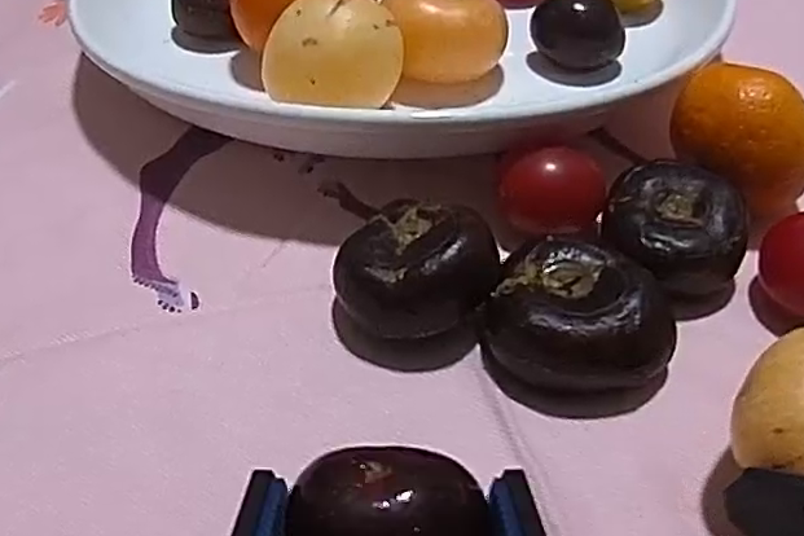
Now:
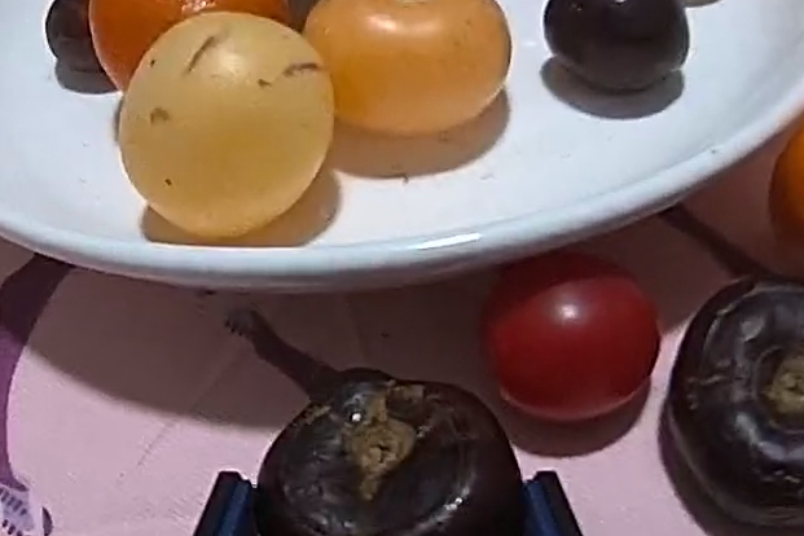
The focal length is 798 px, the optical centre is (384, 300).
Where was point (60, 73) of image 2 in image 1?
[178, 36]
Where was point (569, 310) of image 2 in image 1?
[547, 165]
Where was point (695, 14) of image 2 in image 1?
[631, 31]
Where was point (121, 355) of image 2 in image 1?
[242, 207]
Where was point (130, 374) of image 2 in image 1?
[250, 218]
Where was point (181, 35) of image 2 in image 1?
out of view
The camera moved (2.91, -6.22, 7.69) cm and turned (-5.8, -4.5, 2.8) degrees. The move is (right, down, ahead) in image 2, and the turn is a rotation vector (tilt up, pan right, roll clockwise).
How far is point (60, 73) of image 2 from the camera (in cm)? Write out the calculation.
Same point in image 1: (178, 36)
Lens distortion: too large to triangulate
Estimated depth ≈ 21.1 cm
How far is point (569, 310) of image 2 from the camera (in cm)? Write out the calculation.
Same point in image 1: (547, 165)
Lens distortion: small
With the camera's turn undone = (547, 165) rotated by (5.8, 4.5, -2.8) degrees = (609, 67)
Shift in y = 67 − 310 = -243 px
Pixels from centre = 67 − 300 = -233 px
Depth = (focal length × move down − pixels from centre × move ahead) / shift = (798 × (-6.22) − (-233) × 7.69) / (-243) = (-4963.56 − (-1791.77)) / (-243) = -3171.79 / (-243) = 13.1 cm
